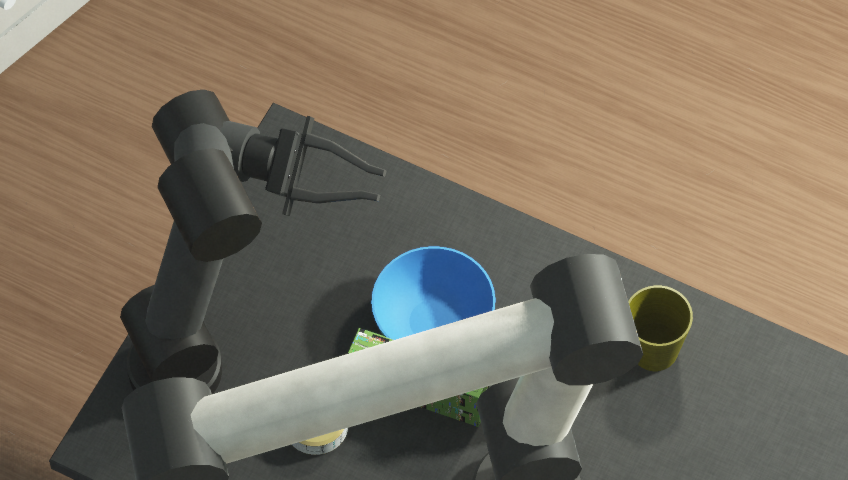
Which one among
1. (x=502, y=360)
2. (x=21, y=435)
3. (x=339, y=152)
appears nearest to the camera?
(x=502, y=360)

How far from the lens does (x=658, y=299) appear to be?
4.277 metres

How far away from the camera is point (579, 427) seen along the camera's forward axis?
14.011 feet

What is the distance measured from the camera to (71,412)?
16.406 ft

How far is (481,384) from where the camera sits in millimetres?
3805

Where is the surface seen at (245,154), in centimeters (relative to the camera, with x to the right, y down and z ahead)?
(-23.2, -11.1, 417.4)

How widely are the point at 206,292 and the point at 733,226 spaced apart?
4.291 ft

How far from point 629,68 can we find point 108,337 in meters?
0.969

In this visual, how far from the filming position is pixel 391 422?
4277mm

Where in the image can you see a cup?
[660,325]

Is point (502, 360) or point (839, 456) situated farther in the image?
point (839, 456)

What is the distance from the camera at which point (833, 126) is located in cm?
523.6

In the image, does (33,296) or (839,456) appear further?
(33,296)

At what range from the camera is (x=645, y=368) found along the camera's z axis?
4.307 metres

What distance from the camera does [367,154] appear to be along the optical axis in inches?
176.23

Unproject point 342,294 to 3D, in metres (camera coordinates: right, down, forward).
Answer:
(-0.111, 0.074, 4.370)

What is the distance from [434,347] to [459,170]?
1.430 meters

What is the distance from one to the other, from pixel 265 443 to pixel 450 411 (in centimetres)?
49.2
